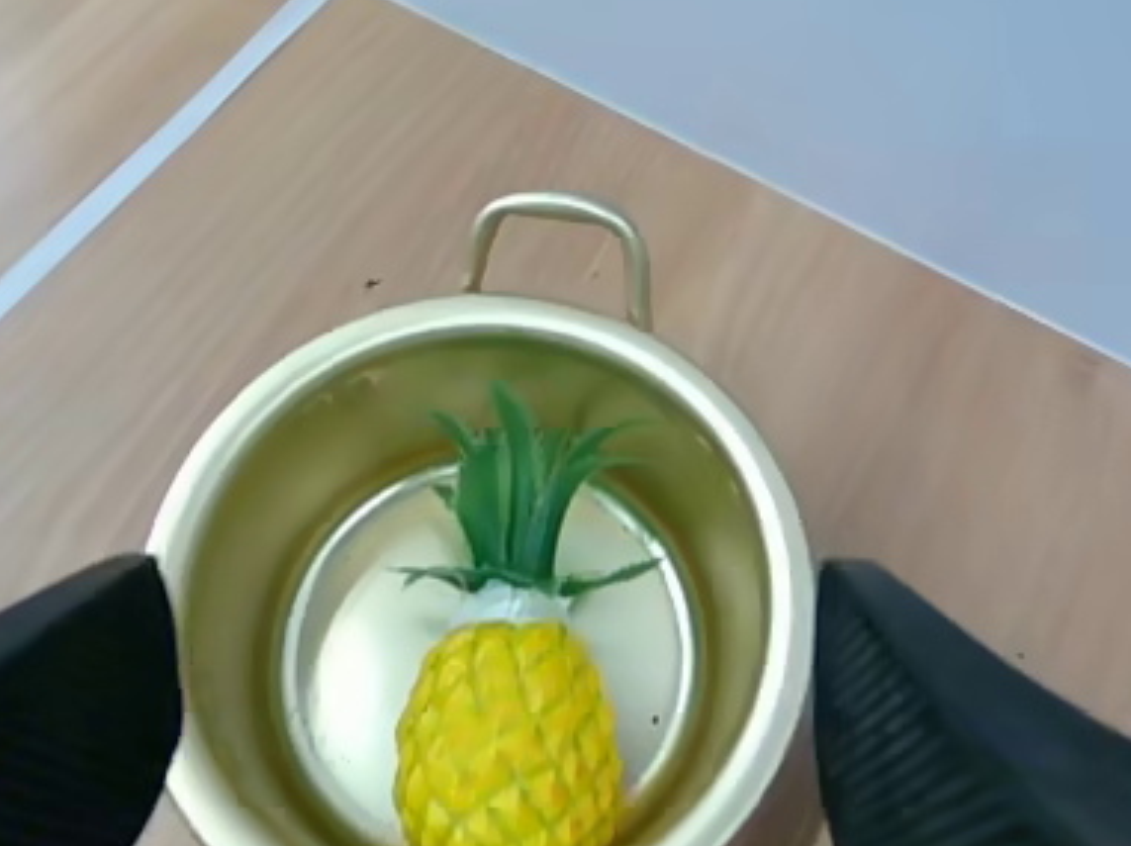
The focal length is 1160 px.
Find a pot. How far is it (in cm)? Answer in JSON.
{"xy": [298, 506], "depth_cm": 33.0}
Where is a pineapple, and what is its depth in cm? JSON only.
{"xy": [509, 788], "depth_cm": 26.9}
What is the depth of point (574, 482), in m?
0.320
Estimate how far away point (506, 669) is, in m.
0.285
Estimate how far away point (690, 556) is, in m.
0.333
